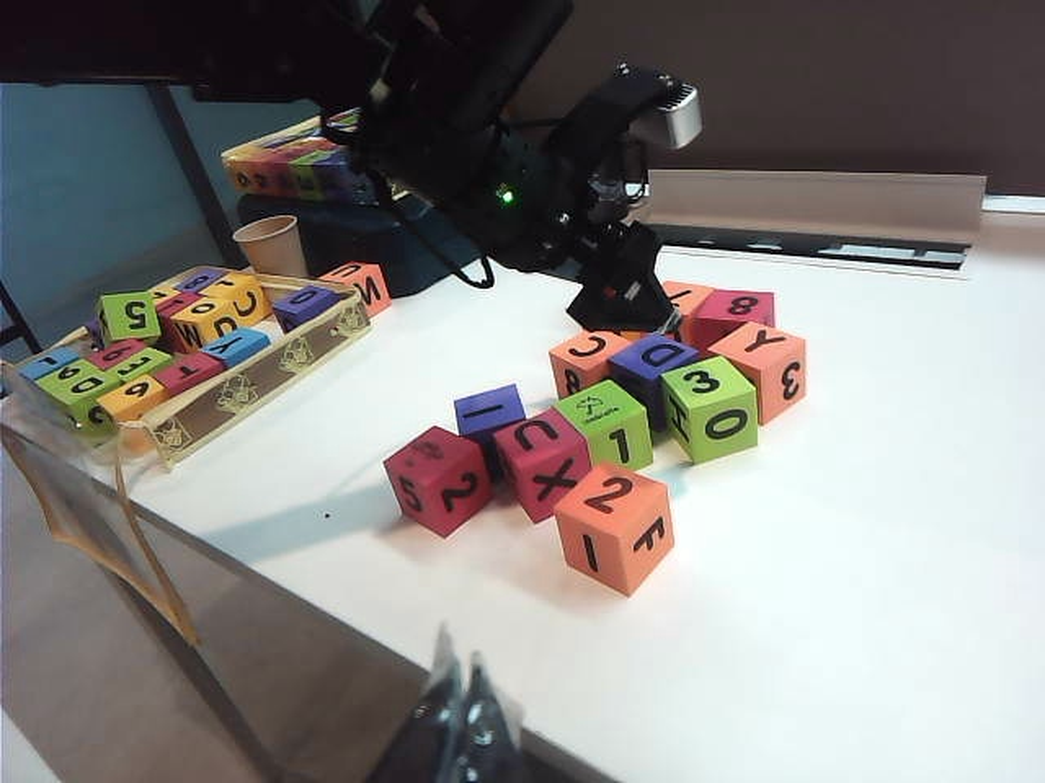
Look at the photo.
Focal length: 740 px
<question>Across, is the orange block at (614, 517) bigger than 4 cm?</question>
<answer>yes</answer>
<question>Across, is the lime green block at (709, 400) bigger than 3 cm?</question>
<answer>yes</answer>
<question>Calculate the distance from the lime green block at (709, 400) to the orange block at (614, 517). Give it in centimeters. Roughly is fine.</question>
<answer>13 cm</answer>
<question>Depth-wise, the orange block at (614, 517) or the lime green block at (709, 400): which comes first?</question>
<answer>the orange block</answer>
